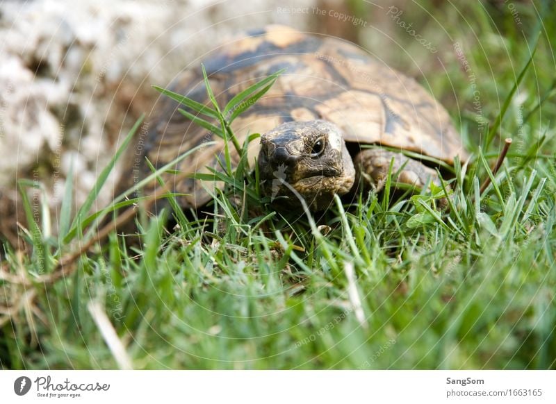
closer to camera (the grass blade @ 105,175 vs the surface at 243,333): surface at 243,333
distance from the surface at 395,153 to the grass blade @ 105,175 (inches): 5.2
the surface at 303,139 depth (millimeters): 329
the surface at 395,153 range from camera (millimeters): 376
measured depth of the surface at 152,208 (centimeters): 38.6
